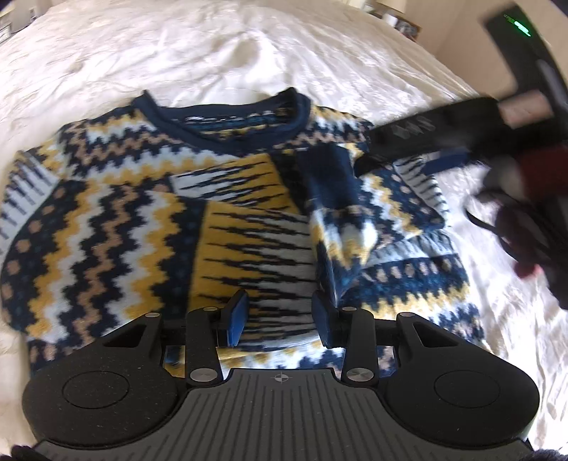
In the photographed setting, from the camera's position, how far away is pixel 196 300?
149 mm

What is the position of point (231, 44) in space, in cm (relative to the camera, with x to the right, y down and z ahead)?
(-9.0, -33.8, 36.9)

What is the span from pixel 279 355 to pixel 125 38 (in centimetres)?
57.5

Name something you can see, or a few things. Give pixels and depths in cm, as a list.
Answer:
- cream embroidered bedspread [177,49]: 33.4 cm
- navy ribbed neckline [227,113]: 25.8 cm

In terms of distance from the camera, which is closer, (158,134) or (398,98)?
(158,134)

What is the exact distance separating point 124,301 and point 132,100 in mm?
214

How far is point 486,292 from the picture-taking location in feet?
0.761

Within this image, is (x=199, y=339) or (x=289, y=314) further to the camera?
(x=289, y=314)

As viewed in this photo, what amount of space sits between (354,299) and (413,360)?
0.383 ft

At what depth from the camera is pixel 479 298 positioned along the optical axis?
226 millimetres

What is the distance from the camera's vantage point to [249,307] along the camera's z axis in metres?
0.152

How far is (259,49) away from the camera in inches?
13.93

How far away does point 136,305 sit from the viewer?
0.446 feet

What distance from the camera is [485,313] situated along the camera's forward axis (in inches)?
8.51

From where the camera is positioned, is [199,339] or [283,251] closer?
[199,339]

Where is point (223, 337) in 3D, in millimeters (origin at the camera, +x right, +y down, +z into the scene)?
(-22, 38, 93)

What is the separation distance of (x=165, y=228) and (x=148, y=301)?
0.052m

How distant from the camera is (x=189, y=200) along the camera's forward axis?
7.21 inches
